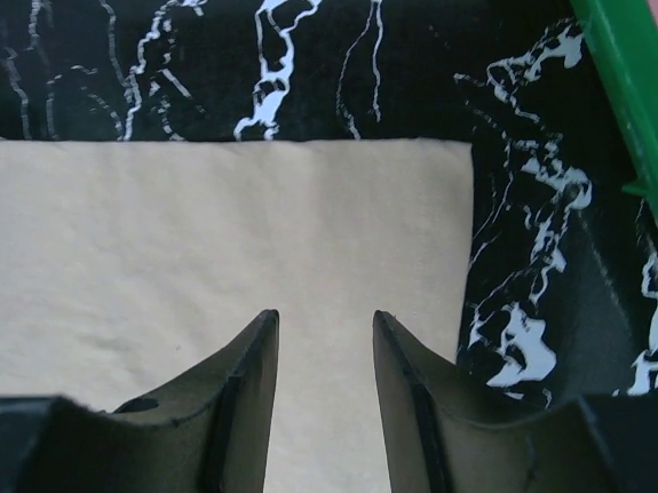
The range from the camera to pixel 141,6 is 21 cm.
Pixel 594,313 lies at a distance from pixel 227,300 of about 18 cm.
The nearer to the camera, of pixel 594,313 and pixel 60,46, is pixel 594,313.
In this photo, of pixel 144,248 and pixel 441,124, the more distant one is pixel 144,248.
